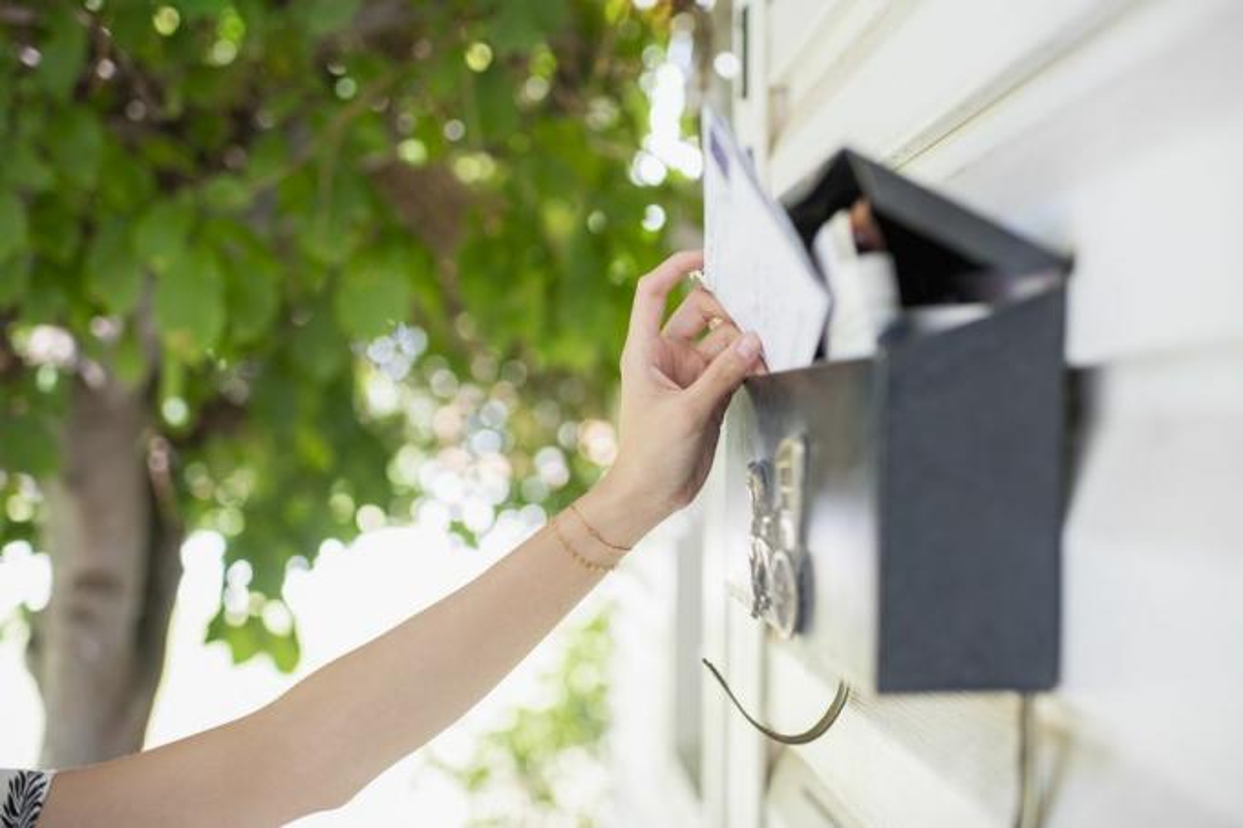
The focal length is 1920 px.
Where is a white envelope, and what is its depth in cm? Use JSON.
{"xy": [757, 256], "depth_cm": 111.9}
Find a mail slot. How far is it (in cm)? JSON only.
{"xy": [916, 459], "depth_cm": 97.6}
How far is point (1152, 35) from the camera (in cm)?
97.4
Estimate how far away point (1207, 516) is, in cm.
93.0
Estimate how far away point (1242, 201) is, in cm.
91.2
